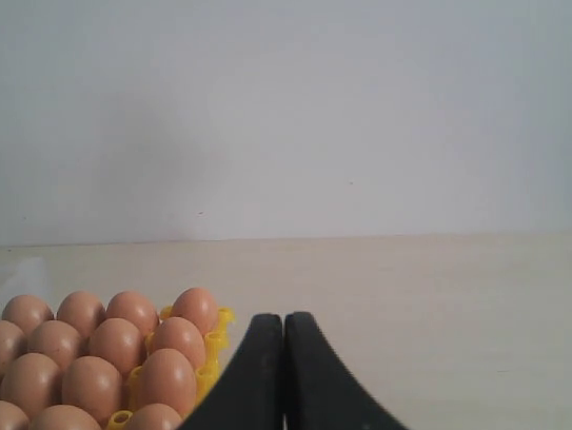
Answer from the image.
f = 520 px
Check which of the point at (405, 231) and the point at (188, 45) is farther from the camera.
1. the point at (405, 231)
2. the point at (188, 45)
1

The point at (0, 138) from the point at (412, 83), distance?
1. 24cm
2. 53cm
2

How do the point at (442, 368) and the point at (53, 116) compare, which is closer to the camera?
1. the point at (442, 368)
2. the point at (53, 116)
1

